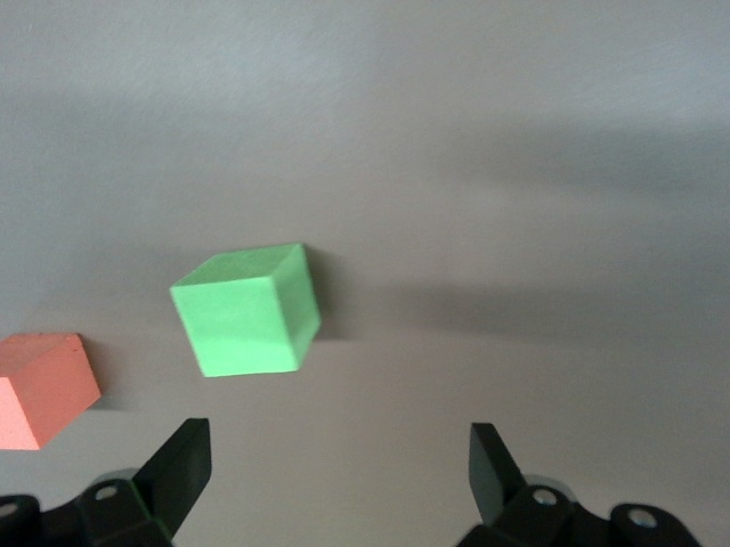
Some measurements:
Euclidean point (290, 482)–point (298, 414) (cm) = 7.2
point (298, 414) observed depth (cm) = 34.0
point (136, 398) camera depth (cm) = 35.3
real distance point (675, 377) to point (249, 135) (cm) = 31.9
real distance point (621, 235) to point (79, 194) (cm) = 34.8
farther item, point (675, 377) vs point (290, 482) = point (290, 482)
